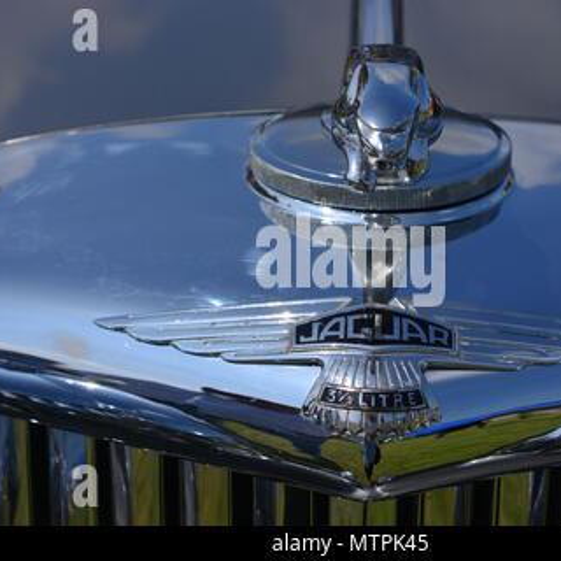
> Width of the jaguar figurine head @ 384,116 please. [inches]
1.2 in
